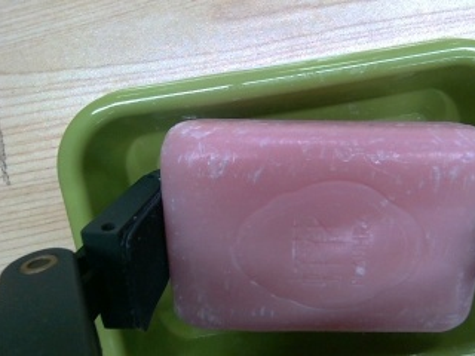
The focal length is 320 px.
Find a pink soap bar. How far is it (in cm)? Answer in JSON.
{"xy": [327, 212], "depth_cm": 7.1}
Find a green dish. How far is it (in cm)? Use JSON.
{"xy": [447, 79], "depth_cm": 9.2}
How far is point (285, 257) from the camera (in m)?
0.074
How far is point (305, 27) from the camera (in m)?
0.117
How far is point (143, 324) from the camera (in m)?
0.072
